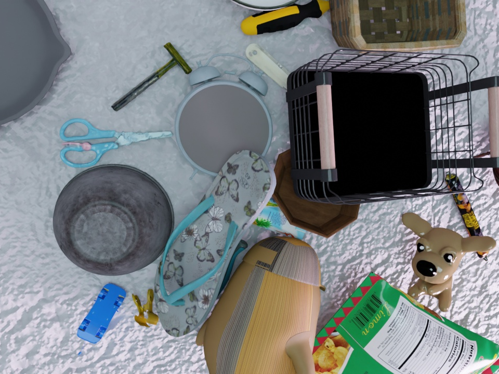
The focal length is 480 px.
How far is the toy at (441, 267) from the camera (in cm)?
66.7
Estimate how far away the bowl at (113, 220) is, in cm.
58.2
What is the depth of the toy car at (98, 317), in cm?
62.6
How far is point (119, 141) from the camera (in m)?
0.589
